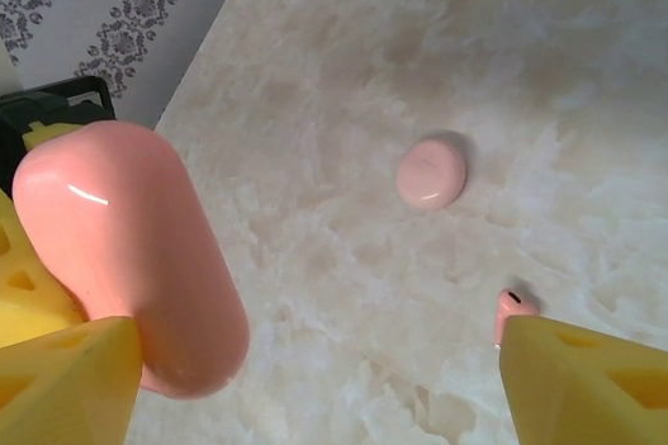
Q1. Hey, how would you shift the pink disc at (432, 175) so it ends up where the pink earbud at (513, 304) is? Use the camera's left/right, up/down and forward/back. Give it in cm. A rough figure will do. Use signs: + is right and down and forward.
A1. [+3, +7, -6]

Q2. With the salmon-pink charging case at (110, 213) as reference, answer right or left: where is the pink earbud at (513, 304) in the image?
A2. right

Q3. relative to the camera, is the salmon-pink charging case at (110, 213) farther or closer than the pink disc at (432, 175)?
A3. closer

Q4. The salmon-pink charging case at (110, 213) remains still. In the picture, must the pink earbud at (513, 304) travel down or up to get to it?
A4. up

